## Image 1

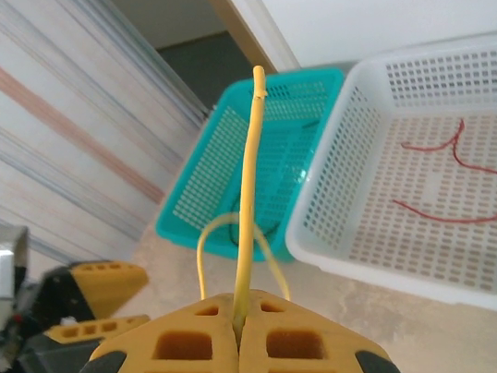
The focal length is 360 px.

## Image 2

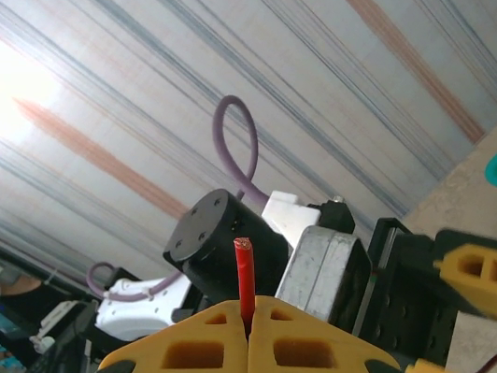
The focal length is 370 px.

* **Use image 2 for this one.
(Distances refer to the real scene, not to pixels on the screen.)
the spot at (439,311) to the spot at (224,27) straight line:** 578 millimetres
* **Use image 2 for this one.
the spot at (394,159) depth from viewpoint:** 778 millimetres
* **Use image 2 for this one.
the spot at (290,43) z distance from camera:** 666 millimetres
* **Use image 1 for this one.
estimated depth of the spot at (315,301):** 522 millimetres
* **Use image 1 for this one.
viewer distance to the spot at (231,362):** 62 millimetres
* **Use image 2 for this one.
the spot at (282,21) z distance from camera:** 650 millimetres
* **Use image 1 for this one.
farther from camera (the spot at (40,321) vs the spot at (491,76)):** the spot at (491,76)
